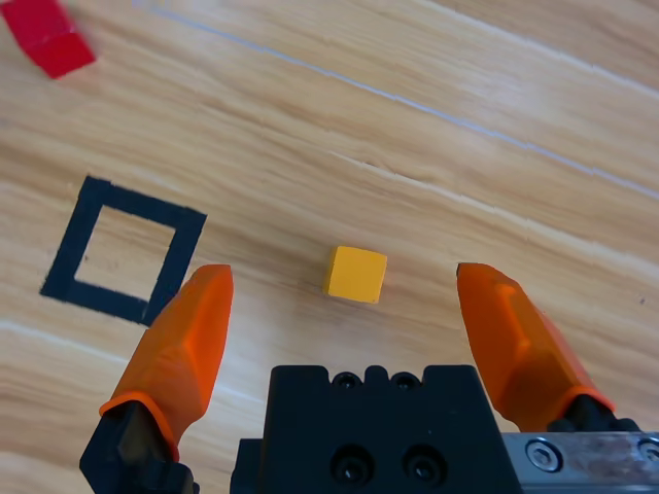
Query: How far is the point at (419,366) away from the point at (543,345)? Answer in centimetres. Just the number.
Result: 25.7
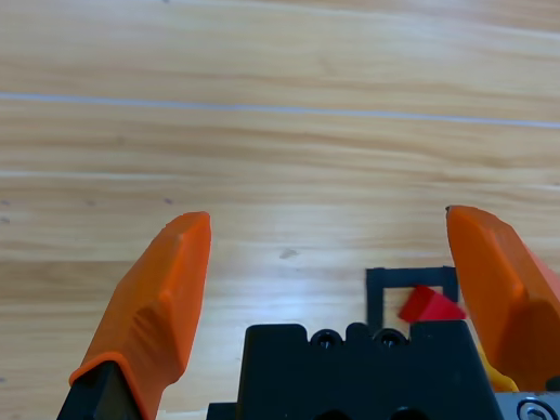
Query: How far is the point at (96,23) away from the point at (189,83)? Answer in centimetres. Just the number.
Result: 9.6
